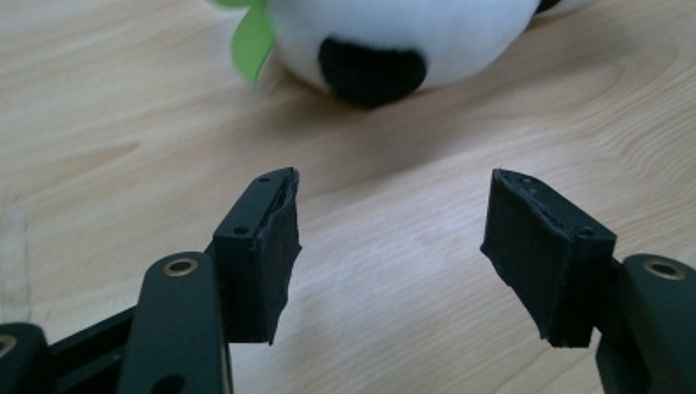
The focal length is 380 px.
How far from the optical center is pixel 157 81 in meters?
0.190

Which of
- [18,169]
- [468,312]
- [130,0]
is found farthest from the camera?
[130,0]

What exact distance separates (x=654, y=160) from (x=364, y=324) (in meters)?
0.159

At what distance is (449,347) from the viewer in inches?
5.35

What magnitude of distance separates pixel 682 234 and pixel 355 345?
14.7cm

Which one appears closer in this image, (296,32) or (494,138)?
(296,32)

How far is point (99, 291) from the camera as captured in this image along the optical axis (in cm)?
14.1

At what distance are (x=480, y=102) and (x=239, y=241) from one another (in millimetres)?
159

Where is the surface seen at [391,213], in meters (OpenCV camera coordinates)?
(0.018, 0.007, 0.160)

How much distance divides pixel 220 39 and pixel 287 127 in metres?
0.072

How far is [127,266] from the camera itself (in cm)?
14.5

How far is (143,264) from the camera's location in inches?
5.76

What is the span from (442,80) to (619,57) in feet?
0.430

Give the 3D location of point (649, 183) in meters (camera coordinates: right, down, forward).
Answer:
(0.139, -0.006, 0.172)

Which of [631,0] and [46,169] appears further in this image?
[631,0]

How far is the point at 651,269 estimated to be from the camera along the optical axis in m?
0.065

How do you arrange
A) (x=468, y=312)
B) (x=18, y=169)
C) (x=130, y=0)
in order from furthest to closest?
(x=130, y=0)
(x=18, y=169)
(x=468, y=312)

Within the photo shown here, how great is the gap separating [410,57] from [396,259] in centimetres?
7.8

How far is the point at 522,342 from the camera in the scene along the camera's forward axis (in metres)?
0.138

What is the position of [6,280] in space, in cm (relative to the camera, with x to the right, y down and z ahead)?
(-12.5, 3.1, 14.1)

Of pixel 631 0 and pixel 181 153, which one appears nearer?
pixel 181 153

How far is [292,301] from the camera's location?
142mm

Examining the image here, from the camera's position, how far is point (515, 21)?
14.8 centimetres
